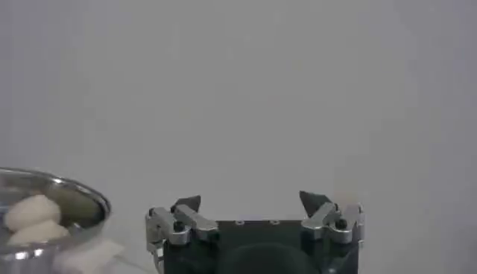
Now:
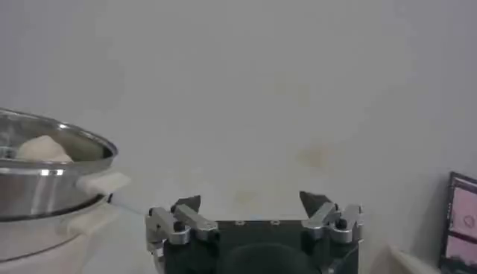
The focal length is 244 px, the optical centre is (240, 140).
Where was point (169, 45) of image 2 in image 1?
[174, 87]
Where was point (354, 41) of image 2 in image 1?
[371, 70]
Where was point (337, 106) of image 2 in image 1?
[358, 142]
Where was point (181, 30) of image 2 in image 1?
[185, 70]
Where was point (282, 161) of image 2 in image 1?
[300, 205]
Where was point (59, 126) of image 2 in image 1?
[54, 180]
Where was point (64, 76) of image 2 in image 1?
[70, 123]
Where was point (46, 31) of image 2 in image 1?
[55, 80]
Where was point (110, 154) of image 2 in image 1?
[103, 215]
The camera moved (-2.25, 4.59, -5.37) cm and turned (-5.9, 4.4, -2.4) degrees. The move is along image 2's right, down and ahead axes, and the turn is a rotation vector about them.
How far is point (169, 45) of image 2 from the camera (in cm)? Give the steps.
Same point in image 1: (174, 87)
Lens distortion: small
Without the rotation = (174, 87) rotated by (5.9, -4.4, 2.4) degrees = (154, 55)
Disparity in x = 154 − 169 = -15 px
Pixels from centre = 154 − 240 = -86 px
Depth = (focal length × move right − pixels from centre × move ahead) ÷ disparity = (244 × (-2.25) − (-86) × (-5.37)) ÷ (-15) = (-549 − 461.82) ÷ (-15) = -1010.82 ÷ (-15) = 67.4 cm
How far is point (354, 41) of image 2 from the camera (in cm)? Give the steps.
Same point in image 1: (371, 70)
Lens distortion: small
Without the rotation = (371, 70) rotated by (5.9, -4.4, 2.4) degrees = (355, 50)
Disparity in y = 50 − 41 = 9 px, too small to triangulate
Depth ≈ 64.9 cm
